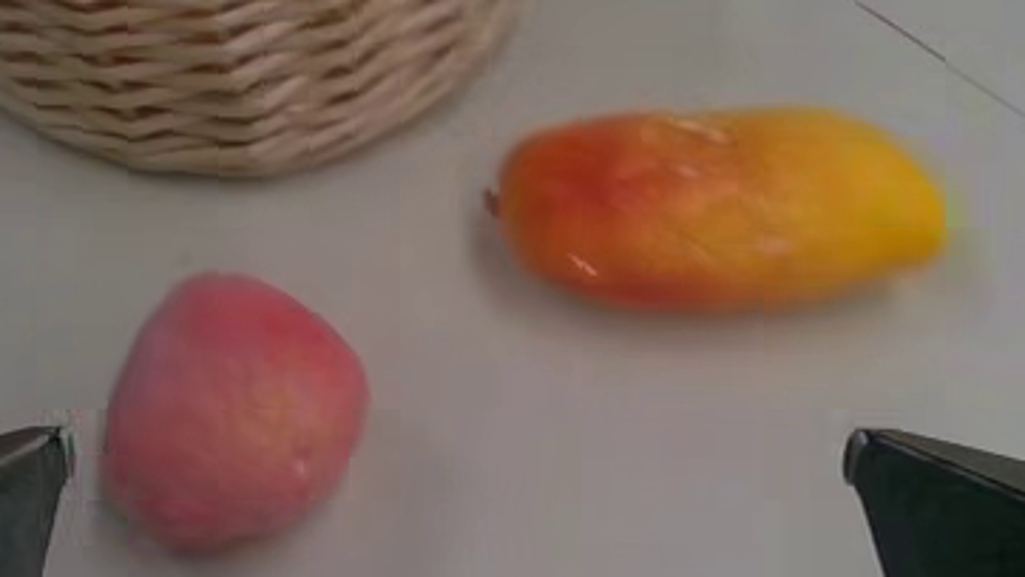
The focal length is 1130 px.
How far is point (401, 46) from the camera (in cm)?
31.4
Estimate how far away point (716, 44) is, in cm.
37.0
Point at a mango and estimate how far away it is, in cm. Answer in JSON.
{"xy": [751, 208], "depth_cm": 27.5}
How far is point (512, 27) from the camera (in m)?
0.373
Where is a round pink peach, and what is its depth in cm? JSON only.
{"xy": [239, 405], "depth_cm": 24.2}
